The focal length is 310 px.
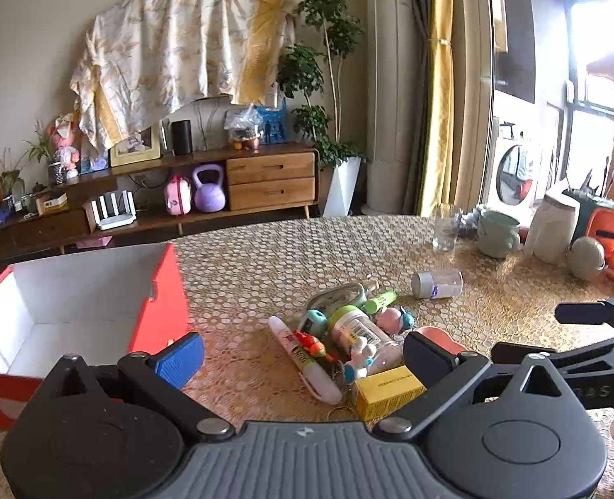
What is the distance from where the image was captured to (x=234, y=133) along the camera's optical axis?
1.666 metres

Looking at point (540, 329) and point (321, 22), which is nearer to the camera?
point (540, 329)

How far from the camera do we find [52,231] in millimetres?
1341

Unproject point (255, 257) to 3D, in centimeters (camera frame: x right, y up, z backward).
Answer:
(-8.9, -1.4, -52.9)

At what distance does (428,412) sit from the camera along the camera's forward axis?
2.40 inches

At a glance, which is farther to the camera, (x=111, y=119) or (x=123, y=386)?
(x=111, y=119)

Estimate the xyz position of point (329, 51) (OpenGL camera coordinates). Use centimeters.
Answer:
(13.7, 118.7, -158.5)

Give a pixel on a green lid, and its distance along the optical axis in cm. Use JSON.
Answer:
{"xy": [340, 314], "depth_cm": 32.9}

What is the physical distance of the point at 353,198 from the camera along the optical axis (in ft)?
6.895

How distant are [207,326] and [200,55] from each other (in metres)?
1.673

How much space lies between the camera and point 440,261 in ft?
1.689

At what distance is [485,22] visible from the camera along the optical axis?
1.213m

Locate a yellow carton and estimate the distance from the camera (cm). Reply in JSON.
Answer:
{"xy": [387, 393], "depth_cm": 24.2}

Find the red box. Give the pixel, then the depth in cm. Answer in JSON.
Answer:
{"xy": [158, 299], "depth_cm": 25.3}

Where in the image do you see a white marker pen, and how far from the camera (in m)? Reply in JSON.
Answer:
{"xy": [304, 366], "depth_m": 0.294}

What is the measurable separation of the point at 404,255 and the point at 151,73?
1.728 metres

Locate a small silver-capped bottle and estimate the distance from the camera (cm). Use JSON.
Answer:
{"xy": [436, 284], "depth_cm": 39.5}

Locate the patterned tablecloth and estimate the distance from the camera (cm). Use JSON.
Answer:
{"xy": [266, 258], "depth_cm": 52.5}

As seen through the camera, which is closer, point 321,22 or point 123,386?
point 123,386

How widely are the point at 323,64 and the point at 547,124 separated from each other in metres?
1.960

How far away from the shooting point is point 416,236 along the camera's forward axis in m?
0.611

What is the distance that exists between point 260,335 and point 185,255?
265 mm

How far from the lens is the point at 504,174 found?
5.946 ft
